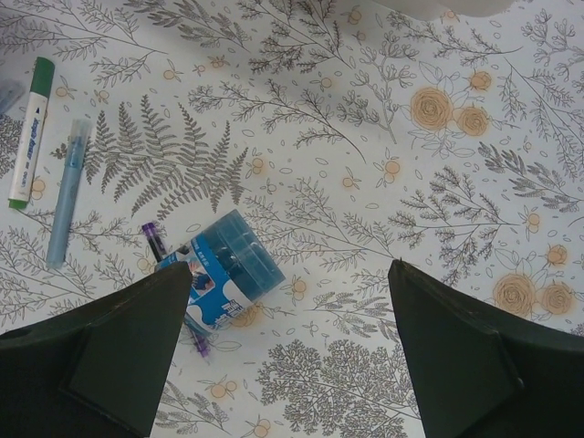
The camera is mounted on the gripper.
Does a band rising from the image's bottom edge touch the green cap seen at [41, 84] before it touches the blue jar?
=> No
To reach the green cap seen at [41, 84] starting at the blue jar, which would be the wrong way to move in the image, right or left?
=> Right
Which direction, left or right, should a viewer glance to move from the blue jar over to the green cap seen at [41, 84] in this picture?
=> Left
